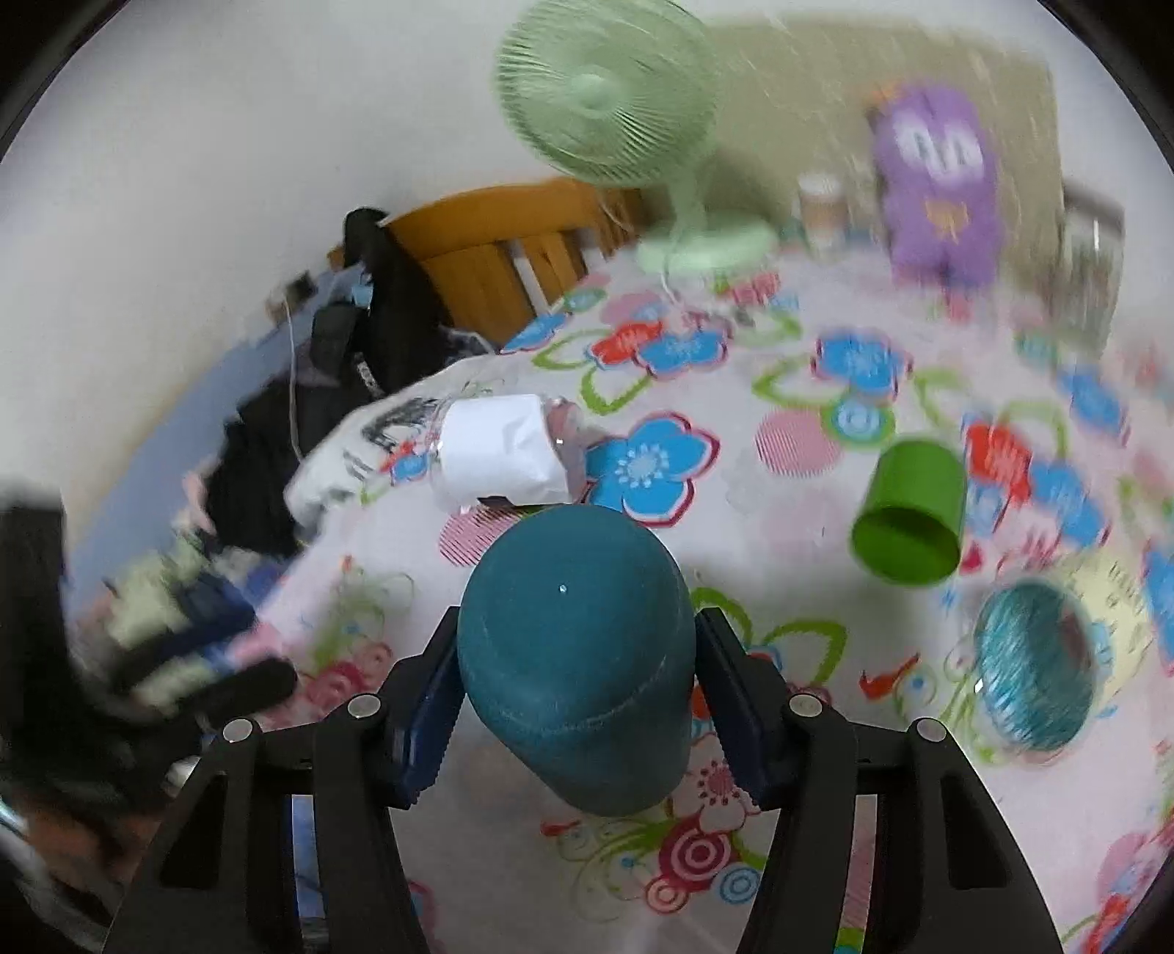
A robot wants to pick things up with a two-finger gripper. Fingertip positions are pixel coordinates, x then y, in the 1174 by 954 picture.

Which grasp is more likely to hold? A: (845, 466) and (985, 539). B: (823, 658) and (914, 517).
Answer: A

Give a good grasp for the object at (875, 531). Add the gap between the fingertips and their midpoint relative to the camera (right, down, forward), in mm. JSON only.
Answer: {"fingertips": [[844, 491], [975, 540]], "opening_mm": 71, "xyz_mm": [149, 6, 167]}

